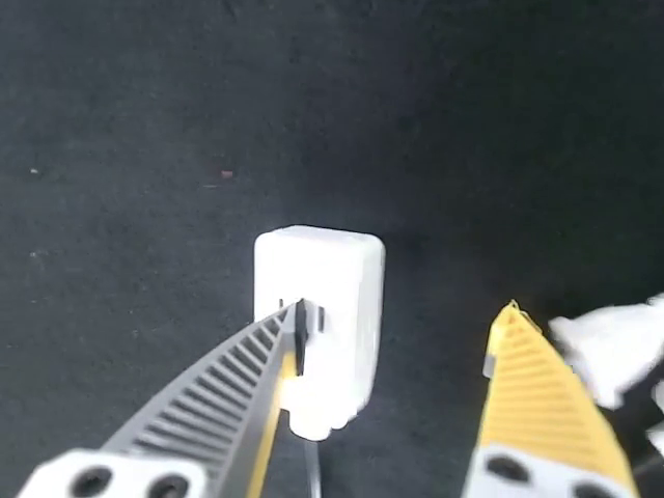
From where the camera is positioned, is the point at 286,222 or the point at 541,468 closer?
the point at 541,468

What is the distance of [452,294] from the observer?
5.32 inches

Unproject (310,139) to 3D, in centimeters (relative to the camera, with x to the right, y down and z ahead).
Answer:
(-0.3, -2.9, 13.3)

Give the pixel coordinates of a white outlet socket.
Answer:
(320, 301)

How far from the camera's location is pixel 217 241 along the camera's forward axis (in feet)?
0.469

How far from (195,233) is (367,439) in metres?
0.083

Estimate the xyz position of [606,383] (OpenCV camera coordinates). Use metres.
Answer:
(0.073, 0.036, 0.121)

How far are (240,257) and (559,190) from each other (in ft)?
0.300

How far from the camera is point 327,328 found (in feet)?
0.394

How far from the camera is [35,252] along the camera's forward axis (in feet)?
0.502

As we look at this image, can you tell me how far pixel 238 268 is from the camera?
0.471ft

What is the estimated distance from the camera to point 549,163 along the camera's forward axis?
0.409 ft

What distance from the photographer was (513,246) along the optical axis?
0.130m

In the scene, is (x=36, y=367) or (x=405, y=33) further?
(x=36, y=367)

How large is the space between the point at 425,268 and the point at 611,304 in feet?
0.166

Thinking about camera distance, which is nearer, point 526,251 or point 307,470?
point 526,251

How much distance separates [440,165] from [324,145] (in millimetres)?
32

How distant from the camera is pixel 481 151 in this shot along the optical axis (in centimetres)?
12.7
